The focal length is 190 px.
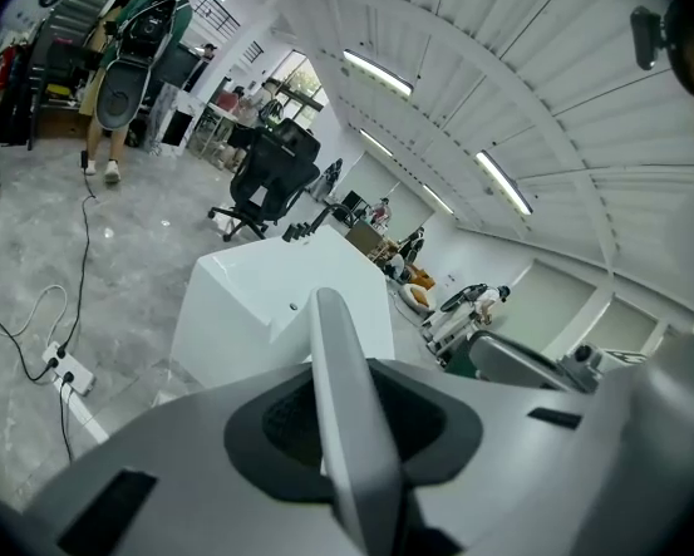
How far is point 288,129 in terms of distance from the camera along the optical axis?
3.042ft

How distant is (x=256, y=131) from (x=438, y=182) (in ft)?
16.442

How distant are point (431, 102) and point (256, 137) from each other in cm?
280.6

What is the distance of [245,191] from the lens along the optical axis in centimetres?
122.6

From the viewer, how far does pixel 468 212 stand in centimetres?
455.8

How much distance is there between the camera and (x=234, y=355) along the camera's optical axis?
0.501 m

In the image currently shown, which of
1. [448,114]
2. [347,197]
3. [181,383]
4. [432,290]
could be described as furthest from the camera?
[347,197]

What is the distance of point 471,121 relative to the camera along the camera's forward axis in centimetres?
185.6

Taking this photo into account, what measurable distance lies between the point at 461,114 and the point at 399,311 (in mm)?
3283

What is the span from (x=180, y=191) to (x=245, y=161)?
79.7cm

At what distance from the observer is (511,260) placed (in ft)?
10.967

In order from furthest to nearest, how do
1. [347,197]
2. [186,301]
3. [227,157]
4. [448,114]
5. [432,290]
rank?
1. [347,197]
2. [432,290]
3. [227,157]
4. [448,114]
5. [186,301]

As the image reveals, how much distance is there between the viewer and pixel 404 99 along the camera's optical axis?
8.065 feet

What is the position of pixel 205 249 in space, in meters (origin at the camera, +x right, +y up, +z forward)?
(-1.044, 0.205, 1.186)

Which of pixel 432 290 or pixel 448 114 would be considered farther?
pixel 432 290

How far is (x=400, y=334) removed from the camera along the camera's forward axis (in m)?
2.663

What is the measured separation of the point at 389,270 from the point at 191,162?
4.212m

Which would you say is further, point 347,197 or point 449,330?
point 347,197

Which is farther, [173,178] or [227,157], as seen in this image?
[227,157]

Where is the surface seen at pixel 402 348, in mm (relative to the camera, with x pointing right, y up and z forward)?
(725, -928, 2377)

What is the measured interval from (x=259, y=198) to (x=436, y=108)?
2.993 m

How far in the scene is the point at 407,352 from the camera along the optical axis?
2379 mm

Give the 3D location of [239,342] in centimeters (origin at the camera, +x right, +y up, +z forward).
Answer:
(-30.2, -18.3, 47.7)
